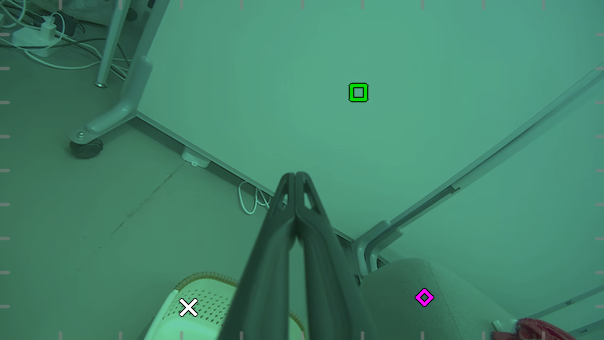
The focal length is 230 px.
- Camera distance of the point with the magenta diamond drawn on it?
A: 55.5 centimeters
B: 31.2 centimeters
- A: 55.5 centimeters
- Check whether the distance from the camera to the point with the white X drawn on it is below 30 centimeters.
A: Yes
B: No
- B: No
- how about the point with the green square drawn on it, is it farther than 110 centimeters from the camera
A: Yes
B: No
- B: No
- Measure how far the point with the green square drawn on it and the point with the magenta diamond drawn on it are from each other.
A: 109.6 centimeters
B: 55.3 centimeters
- B: 55.3 centimeters
